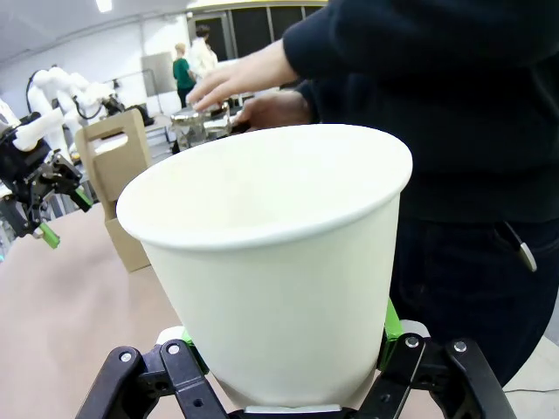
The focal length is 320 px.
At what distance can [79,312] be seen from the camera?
0.373 m

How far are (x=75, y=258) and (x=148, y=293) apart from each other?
0.769 ft

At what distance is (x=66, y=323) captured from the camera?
0.355 metres

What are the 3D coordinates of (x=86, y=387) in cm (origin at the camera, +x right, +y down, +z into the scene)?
(-20.8, 18.3, 26.1)

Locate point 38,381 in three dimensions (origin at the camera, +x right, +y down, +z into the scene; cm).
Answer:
(-28.6, 19.5, 26.1)

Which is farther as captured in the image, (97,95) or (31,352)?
(97,95)

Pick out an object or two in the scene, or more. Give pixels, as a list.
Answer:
- cup (272, 261)

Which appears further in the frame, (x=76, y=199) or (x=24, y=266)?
(x=24, y=266)

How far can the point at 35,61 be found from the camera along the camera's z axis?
413.6cm

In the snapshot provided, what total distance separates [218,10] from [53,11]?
3.342 meters

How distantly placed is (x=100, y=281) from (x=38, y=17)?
457.8cm

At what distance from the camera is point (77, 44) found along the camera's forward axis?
443.1cm

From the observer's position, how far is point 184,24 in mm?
5196

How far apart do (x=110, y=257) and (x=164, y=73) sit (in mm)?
5955

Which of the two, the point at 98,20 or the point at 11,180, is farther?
the point at 98,20

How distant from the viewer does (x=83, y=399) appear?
24.8cm

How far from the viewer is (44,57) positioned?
13.786 feet

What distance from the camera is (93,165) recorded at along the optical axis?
434mm
